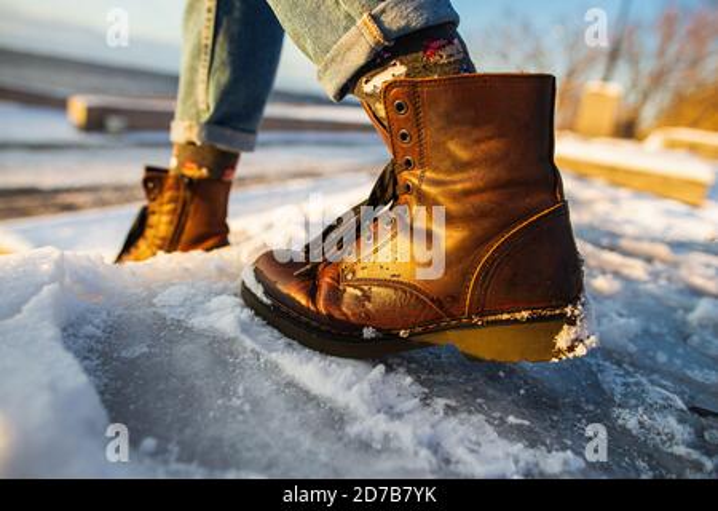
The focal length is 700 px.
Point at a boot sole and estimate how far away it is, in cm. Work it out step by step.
Position in the image: (458, 337)
Edge pixels: (244, 302), (586, 347)
Apparent size = √((586 - 244)² + (347 - 302)²) = 345 px
Physical size ≈ 31.9 cm
Depth = focal length · physical size / apparent size = 700 · 31.9 / 345 = 64.7 cm
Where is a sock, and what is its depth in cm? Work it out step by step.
Position in the image: (414, 63)
Edge pixels: (355, 90), (463, 40)
Apparent size = √((463 - 355)² + (90 - 40)²) = 119 px
Physical size ≈ 10.7 cm
Depth = focal length · physical size / apparent size = 700 · 10.7 / 119 = 62.9 cm
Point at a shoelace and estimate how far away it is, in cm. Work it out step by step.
Position in the image: (340, 225)
Edge pixels: (295, 275), (394, 176)
Apparent size = √((394 - 295)² + (275 - 176)²) = 140 px
Physical size ≈ 14.2 cm
Depth = focal length · physical size / apparent size = 700 · 14.2 / 140 = 71.0 cm
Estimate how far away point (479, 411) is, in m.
0.624
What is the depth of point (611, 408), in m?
0.662
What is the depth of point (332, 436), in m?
0.575
